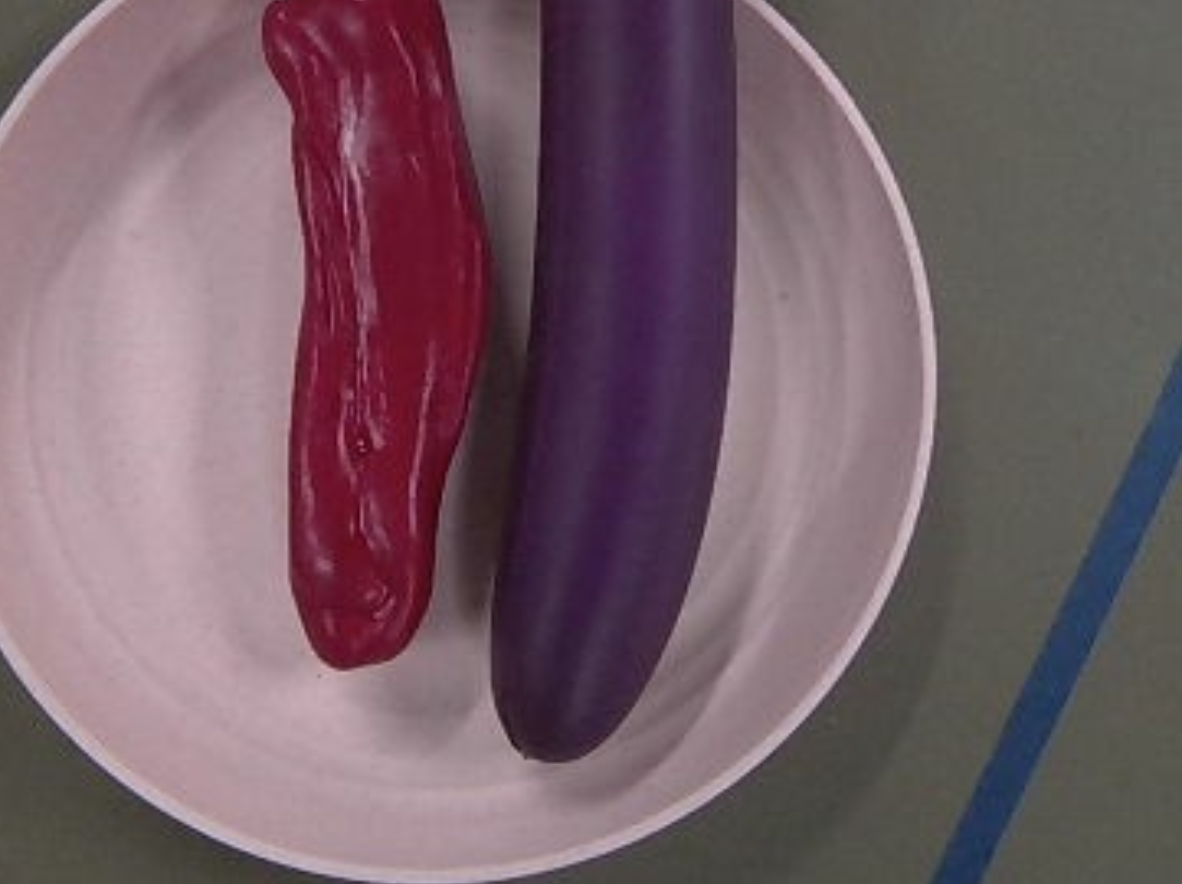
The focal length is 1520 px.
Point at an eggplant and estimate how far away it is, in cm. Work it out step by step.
Position in the image: (623, 394)
Edge pixels: (541, 115), (734, 124)
Apparent size = √((734 − 541)² + (124 − 115)²) = 193 px
Actual size ≈ 3.6 cm
Distance = focal length × actual size ÷ apparent size = 1520 × 3.6 ÷ 193 = 28.4 cm
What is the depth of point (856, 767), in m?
0.327
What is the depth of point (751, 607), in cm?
31.8
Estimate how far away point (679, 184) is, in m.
0.278
